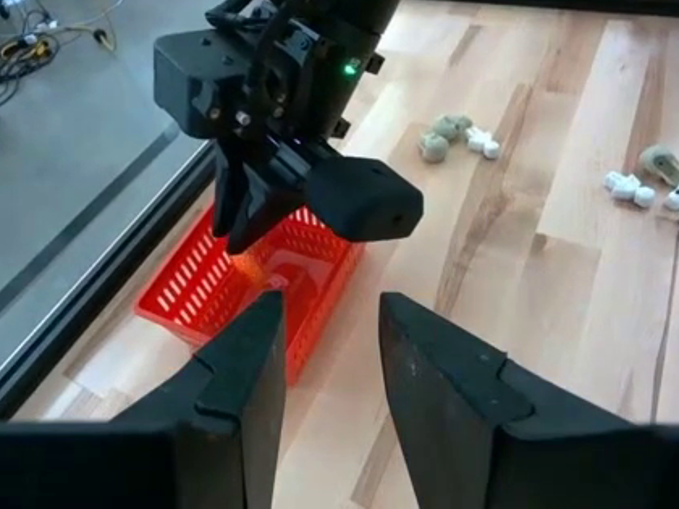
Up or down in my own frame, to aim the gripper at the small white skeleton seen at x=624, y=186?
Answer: Down
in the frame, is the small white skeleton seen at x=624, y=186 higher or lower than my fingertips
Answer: Higher
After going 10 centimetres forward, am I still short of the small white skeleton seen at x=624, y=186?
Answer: Yep
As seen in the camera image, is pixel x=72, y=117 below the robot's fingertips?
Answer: Nope
